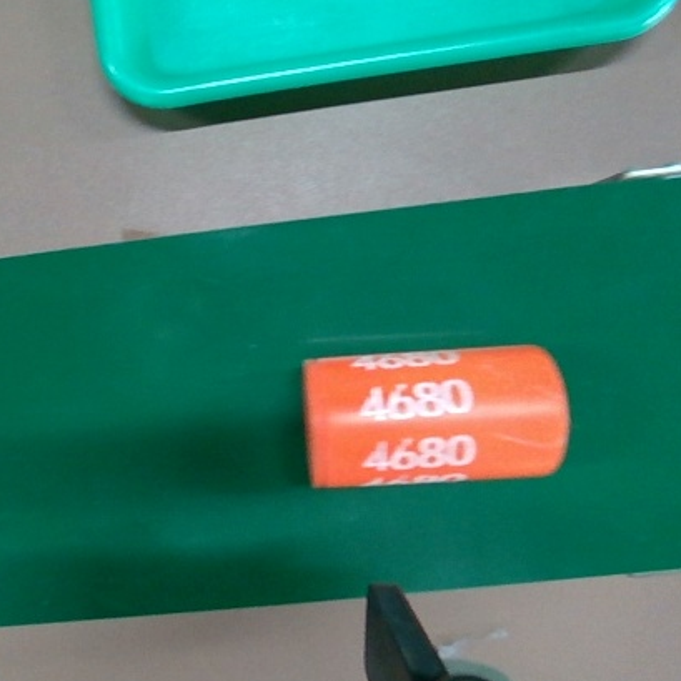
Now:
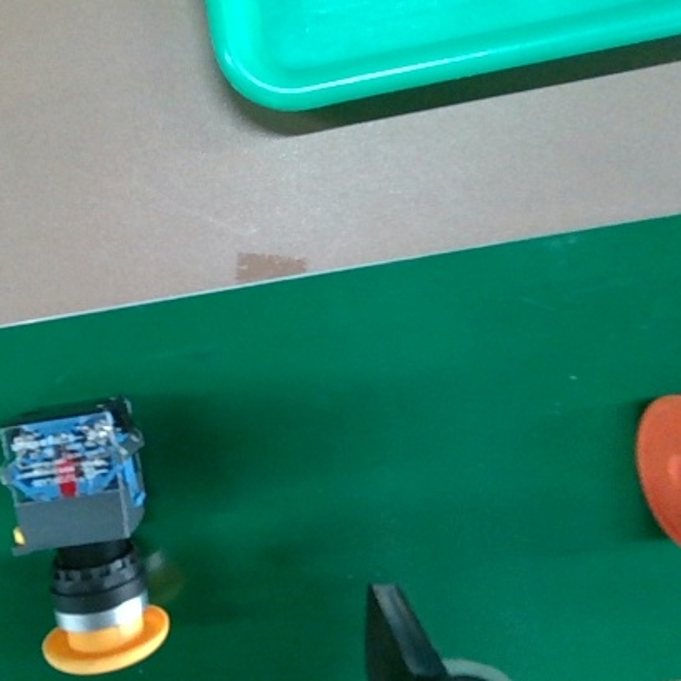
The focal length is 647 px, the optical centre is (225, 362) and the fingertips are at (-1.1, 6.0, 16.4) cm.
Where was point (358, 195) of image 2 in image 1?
[224, 183]
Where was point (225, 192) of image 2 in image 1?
[110, 176]
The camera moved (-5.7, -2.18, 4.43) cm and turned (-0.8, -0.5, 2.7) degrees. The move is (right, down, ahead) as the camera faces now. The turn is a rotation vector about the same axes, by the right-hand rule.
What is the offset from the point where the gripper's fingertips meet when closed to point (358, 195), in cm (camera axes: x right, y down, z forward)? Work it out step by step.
Same point in image 1: (224, 183)
Lens distortion: small
Without the rotation = (224, 183) rotated by (0.8, 0.5, -2.7) degrees = (221, 173)
Parallax in x = 221 - 358 = -137 px
Pixels from centre = 221 - 225 = -4 px
Depth = (focal length * move right - pixels from centre * move ahead) / parallax = (647 * (-5.7) - (-4) * 4.43) / (-137) = (-3687.9 - (-17.72)) / (-137) = -3670.18 / (-137) = 26.8 cm
Right of the camera = (x - centre x) * depth / focal length = (358 - 225) * 26.8 / 647 = 5.5 cm
Down from the camera = (y - centre y) * depth / focal length = (195 - 362) * 26.8 / 647 = -6.9 cm
Offset = (right, down, depth) - fingertips = (5.5, -6.9, 26.8) - (-1.1, 6.0, 16.4) = (6.6, -12.9, 10.4) cm
Would closing now pinch that exact spot? no
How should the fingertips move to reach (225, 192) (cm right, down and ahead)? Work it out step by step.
Same point in image 1: (110, 176)
Lens distortion: small
Without the rotation = (110, 176) rotated by (0.8, 0.5, -2.7) degrees = (106, 172)
Parallax in x = 106 - 225 = -119 px
Pixels from centre = 106 - 225 = -119 px
Depth = (focal length * move right - pixels from centre * move ahead) / parallax = (647 * (-5.7) - (-119) * 4.43) / (-119) = (-3687.9 - (-527.17)) / (-119) = -3160.73 / (-119) = 26.6 cm
Right of the camera = (x - centre x) * depth / focal length = (225 - 225) * 26.6 / 647 = 0.0 cm
Down from the camera = (y - centre y) * depth / focal length = (192 - 362) * 26.6 / 647 = -7.0 cm
Offset = (right, down, depth) - fingertips = (0.0, -7.0, 26.6) - (-1.1, 6.0, 16.4) = (1.1, -13.0, 10.2) cm
Would closing now pinch that exact spot? no
